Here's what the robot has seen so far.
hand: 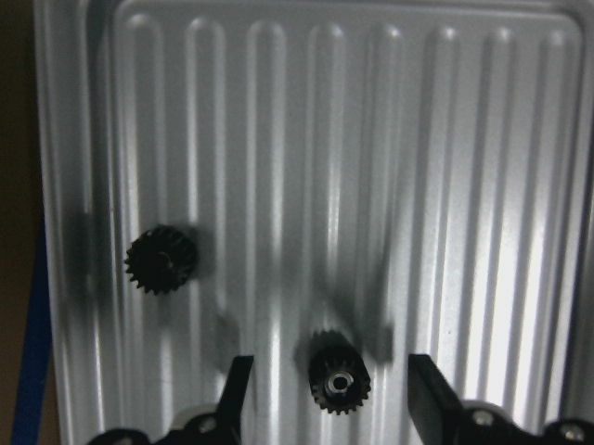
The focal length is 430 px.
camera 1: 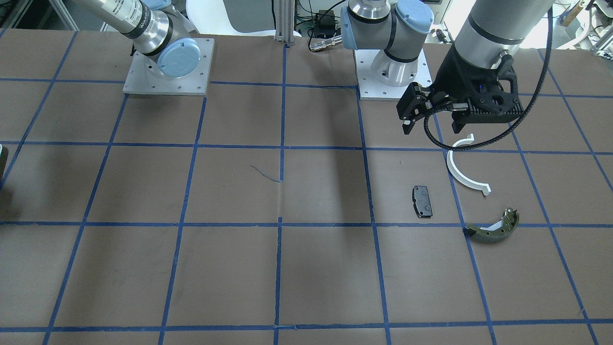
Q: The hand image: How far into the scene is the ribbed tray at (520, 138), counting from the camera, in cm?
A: 15.4
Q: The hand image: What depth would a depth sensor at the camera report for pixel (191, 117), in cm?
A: 14.7
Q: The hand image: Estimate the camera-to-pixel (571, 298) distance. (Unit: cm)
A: 16.4
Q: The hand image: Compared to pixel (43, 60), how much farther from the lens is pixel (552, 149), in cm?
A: 2.3
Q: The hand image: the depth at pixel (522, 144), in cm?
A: 15.5
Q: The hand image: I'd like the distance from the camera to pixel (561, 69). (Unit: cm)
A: 15.1
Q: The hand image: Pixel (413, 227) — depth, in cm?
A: 15.7
